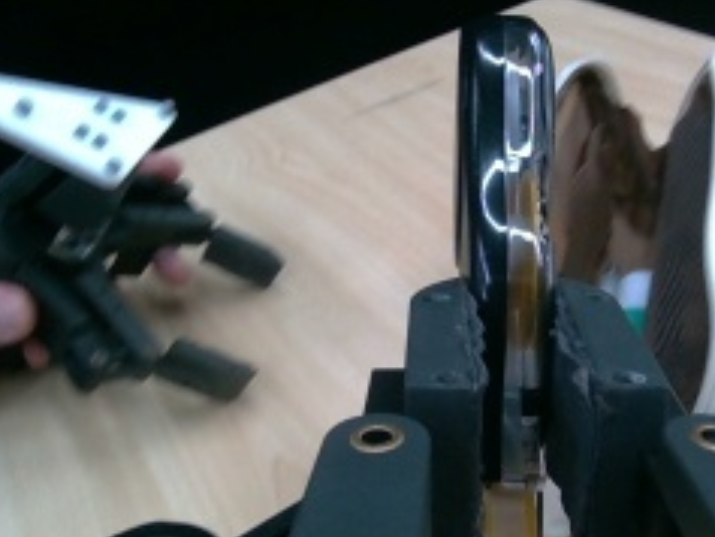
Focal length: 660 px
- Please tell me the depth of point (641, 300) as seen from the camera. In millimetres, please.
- Approximately 271 millimetres.
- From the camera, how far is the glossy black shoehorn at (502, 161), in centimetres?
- Close to 9.9 centimetres.
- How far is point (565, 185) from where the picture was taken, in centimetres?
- Its depth is about 29.4 centimetres.
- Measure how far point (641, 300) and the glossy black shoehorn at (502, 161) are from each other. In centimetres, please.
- Roughly 20.2 centimetres.
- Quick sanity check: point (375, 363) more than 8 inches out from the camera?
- Yes
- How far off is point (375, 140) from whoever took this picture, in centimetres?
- Point (375, 140) sits about 48.7 centimetres away.
